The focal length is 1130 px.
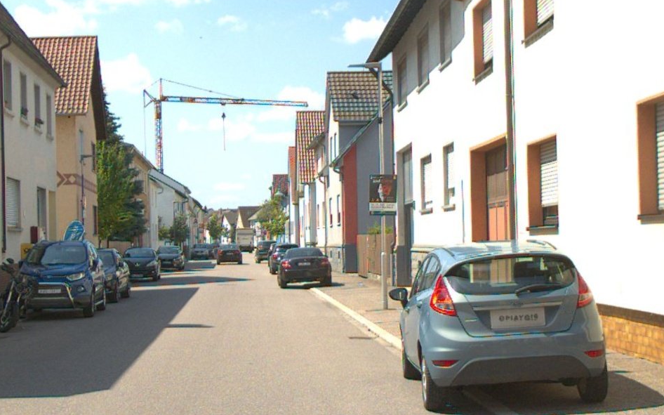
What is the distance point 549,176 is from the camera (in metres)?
17.9

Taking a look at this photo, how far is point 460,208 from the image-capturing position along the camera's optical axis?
81.9ft

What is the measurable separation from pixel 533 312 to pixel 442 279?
89cm

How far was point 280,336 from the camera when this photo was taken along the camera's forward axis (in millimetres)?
18929

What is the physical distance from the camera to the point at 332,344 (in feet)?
57.1

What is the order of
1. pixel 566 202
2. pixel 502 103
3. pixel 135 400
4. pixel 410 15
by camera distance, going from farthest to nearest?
pixel 410 15
pixel 502 103
pixel 566 202
pixel 135 400

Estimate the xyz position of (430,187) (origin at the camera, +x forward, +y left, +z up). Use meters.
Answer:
(29.87, -2.57, 0.48)

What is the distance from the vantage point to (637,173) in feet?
43.5

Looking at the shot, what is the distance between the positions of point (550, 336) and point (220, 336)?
9.68 m

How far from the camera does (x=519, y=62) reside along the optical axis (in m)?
19.0

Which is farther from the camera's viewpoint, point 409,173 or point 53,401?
point 409,173

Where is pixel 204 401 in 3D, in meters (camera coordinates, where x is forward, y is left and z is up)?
(10.87, 1.23, -1.78)

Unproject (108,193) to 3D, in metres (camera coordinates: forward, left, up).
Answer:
(59.64, 11.85, 0.72)

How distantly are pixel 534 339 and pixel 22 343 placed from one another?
11.1 m

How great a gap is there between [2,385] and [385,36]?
66.1ft

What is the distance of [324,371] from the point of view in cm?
1368

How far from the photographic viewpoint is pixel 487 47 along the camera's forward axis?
73.7 feet

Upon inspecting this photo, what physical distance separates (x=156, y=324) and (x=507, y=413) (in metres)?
12.7

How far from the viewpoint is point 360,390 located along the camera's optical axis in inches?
466

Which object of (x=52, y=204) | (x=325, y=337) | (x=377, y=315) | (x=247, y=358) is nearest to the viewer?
(x=247, y=358)

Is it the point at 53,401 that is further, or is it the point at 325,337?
the point at 325,337

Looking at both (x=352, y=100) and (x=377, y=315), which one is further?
(x=352, y=100)

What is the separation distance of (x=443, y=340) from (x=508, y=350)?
1.88 ft
